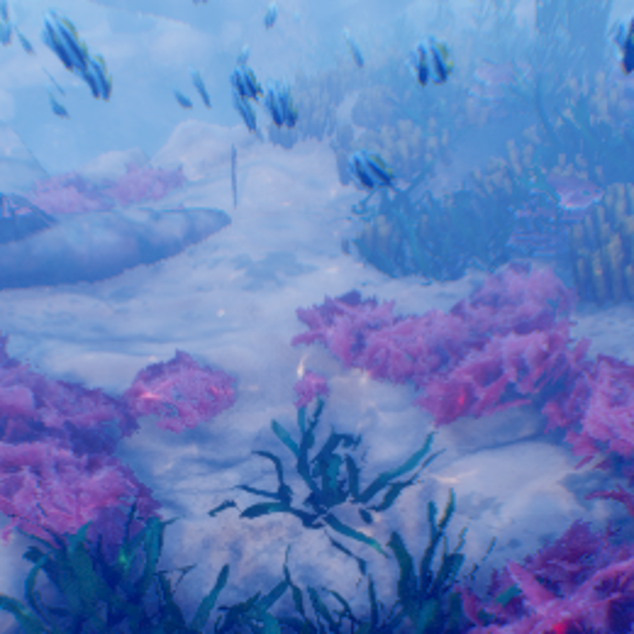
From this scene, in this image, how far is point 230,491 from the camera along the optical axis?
24.1 feet

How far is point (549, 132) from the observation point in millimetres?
12661

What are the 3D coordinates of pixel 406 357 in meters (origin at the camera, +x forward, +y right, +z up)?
(9.27, 1.01, -0.55)

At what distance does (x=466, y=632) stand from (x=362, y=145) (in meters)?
10.7

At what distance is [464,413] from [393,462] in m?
0.91

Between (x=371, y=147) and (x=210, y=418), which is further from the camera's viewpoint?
(x=371, y=147)

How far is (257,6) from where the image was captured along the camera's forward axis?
85.4 feet

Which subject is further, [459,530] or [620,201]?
[620,201]

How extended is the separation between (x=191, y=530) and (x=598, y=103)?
9.78 meters

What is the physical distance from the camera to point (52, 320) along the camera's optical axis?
10573 millimetres

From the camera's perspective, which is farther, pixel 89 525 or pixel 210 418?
pixel 210 418

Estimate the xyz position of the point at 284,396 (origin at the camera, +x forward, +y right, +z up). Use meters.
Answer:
(8.84, -0.39, -0.96)

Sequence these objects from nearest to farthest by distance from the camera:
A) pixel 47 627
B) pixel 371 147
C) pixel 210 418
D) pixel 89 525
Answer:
pixel 47 627 → pixel 89 525 → pixel 210 418 → pixel 371 147

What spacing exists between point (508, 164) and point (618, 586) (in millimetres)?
8939

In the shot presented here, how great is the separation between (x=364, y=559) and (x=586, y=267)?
502 centimetres

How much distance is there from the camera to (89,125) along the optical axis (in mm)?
26369

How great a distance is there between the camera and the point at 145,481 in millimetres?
7484

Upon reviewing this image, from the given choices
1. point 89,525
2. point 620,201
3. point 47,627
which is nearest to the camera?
point 47,627

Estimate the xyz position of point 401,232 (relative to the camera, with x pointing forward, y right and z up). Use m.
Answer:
(12.09, 1.18, 1.08)

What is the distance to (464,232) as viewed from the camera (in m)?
11.8

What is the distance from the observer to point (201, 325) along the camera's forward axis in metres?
10.6

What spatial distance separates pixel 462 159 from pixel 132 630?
1109 centimetres

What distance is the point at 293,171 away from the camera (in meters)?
15.3
